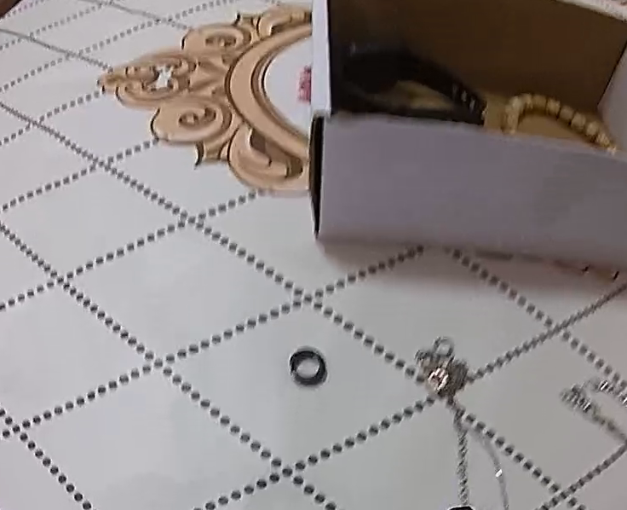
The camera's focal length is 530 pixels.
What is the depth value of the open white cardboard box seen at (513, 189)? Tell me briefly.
183 millimetres from the camera.
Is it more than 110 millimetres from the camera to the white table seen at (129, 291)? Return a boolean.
true
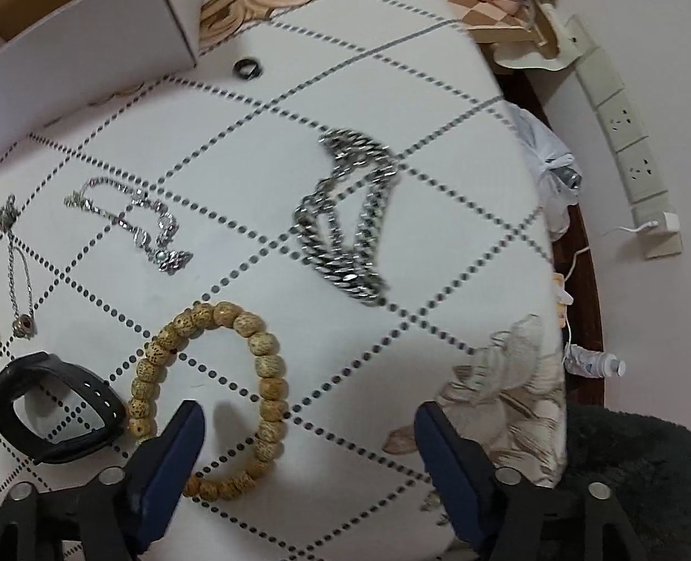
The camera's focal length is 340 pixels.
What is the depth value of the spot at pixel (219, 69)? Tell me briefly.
143 millimetres from the camera.
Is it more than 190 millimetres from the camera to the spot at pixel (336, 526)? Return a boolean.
false
